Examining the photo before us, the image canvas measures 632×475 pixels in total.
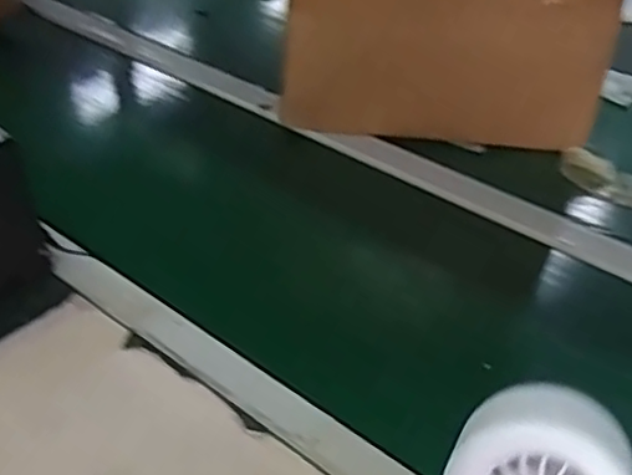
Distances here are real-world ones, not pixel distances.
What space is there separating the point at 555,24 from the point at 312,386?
538 mm

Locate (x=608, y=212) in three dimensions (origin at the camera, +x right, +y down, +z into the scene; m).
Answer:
(0.310, -0.025, 0.850)

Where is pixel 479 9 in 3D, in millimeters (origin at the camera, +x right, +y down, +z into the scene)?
(159, -223, 798)

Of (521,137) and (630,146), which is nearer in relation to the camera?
(521,137)

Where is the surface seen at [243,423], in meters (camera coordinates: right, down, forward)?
(-0.053, 0.136, 0.554)

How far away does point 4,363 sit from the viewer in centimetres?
59.4

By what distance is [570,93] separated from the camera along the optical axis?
83.5 centimetres

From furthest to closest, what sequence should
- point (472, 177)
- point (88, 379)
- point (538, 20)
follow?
point (472, 177) → point (538, 20) → point (88, 379)

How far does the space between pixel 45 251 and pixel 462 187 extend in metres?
0.477

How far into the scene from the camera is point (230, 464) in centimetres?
52.4

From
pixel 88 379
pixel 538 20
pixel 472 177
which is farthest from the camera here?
pixel 472 177

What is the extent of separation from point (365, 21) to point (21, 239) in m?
0.409

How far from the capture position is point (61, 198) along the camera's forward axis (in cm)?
94.3

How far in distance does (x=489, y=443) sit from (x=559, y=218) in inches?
26.47

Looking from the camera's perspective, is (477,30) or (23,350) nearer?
(23,350)

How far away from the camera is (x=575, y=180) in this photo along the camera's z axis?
2.806ft

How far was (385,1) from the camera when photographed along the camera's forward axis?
0.802m

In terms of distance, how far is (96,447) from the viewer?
1.772ft

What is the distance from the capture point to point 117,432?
1.802 ft

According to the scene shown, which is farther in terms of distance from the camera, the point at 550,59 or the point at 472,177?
the point at 472,177

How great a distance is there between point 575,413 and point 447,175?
65.6cm

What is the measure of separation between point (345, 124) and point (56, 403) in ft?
1.528

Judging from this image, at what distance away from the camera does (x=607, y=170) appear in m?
0.845
